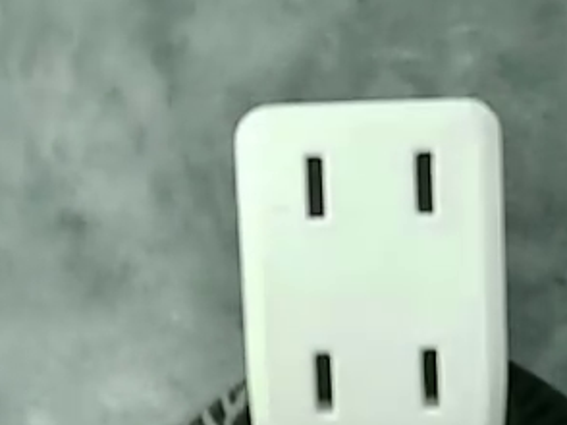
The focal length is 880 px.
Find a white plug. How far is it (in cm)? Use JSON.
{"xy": [369, 198], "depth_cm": 9.8}
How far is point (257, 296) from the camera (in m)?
0.102
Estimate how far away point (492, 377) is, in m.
0.103
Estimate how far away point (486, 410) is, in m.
0.103
